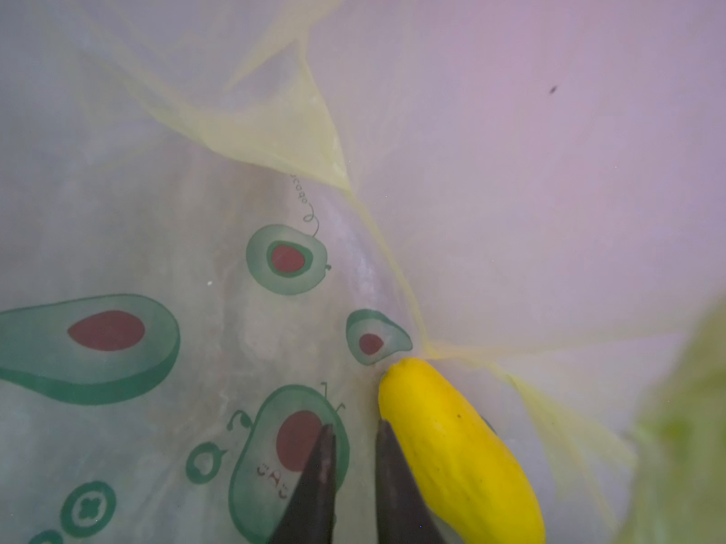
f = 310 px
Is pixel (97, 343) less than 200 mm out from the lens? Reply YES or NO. YES
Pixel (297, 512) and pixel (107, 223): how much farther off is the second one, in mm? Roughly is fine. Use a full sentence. The depth of pixel (107, 223) minus the depth of pixel (297, 512) comes out to 90 mm.
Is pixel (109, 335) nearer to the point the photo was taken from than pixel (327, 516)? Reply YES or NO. NO
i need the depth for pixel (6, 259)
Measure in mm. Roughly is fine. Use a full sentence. The camera is separated from pixel (6, 259) by 127 mm.
